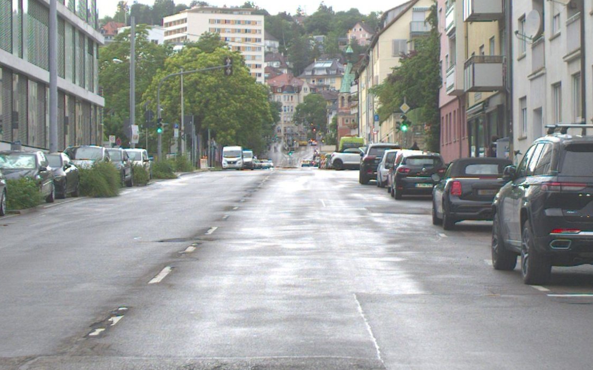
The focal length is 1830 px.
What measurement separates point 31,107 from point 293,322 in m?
59.4

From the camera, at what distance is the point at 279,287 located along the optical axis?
21.5 m

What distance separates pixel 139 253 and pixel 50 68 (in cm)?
5191

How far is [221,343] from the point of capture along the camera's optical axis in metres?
15.6

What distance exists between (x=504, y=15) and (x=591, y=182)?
47764mm

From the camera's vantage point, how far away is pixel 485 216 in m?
35.9

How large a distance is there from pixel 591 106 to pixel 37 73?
33.0m

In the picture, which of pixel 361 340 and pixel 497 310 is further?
pixel 497 310

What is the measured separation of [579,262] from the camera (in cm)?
2075

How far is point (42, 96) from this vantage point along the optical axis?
7866 cm

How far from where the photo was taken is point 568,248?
2083 cm

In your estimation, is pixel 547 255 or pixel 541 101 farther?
pixel 541 101

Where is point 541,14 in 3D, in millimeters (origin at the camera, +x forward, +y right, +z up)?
(61943, 8291, 5748)

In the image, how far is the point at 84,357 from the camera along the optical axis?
14404 millimetres

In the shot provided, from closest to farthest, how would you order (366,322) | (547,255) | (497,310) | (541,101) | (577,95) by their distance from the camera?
(366,322)
(497,310)
(547,255)
(577,95)
(541,101)

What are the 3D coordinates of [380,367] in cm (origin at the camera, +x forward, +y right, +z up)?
(1398, 64, -138)

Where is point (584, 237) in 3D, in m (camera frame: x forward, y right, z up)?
(20.67, 3.26, -0.59)

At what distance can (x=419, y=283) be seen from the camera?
22.5m

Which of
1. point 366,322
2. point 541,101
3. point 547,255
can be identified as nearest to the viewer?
point 366,322

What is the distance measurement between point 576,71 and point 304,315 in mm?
36407

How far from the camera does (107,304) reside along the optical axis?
19.4 m

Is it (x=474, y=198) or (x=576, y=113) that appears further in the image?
(x=576, y=113)

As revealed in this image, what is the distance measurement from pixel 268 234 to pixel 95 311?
50.1 ft
